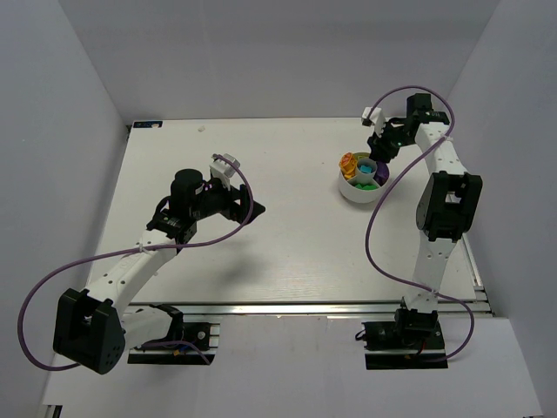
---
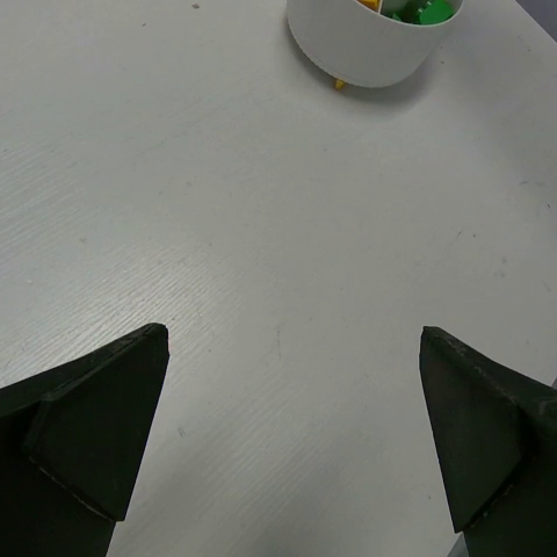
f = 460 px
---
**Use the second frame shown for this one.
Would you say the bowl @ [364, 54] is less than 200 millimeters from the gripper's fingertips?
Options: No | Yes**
No

